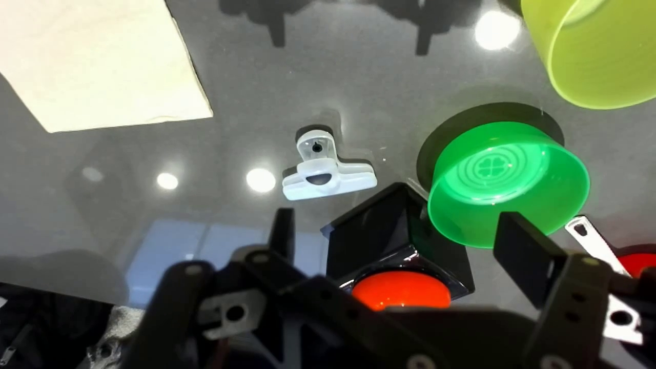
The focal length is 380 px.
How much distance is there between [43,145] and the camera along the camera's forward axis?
359 millimetres

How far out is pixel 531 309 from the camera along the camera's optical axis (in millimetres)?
492

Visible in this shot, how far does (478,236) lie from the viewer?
13.33 inches

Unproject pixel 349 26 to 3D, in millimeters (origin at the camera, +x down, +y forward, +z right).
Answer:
(-110, 261, 14)

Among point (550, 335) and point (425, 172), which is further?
point (425, 172)

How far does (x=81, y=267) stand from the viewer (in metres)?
0.51

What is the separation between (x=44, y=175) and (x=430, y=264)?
1.292 ft

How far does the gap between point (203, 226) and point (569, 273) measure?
0.38 metres

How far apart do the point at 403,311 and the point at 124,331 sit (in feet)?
2.39

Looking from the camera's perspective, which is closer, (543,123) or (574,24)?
(574,24)

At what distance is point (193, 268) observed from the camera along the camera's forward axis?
105 millimetres

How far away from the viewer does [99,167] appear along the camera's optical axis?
37.3 centimetres

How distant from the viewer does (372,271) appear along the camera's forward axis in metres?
0.33

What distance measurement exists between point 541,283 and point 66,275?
597mm

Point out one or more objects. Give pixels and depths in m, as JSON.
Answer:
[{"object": "green bowl", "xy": [505, 197], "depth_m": 0.339}, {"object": "white clip", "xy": [333, 177], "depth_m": 0.310}]

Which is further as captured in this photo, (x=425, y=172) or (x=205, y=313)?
(x=425, y=172)

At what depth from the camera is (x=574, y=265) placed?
11.4 centimetres

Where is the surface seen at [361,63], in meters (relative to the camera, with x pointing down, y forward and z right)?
(-0.089, 0.278, 0.023)
